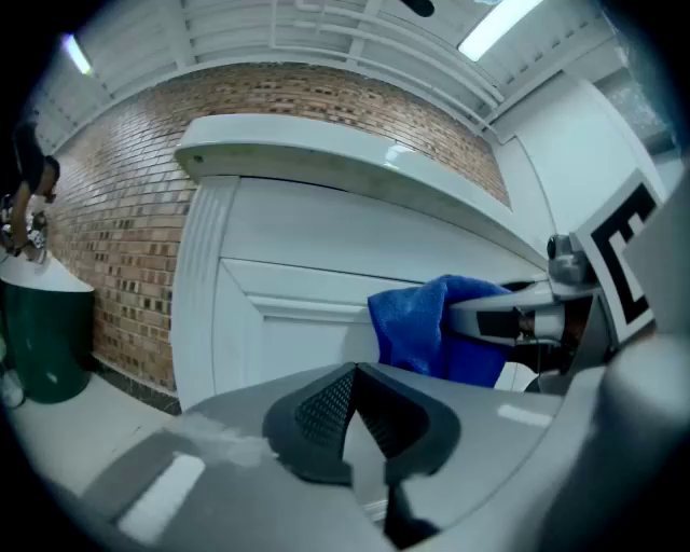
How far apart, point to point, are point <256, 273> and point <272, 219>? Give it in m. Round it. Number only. 0.06
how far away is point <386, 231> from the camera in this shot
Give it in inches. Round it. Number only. 7
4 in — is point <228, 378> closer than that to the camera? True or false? false
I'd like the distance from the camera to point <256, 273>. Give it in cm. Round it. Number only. 14
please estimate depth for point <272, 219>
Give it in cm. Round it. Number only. 15
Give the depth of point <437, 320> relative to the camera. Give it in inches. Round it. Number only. 5
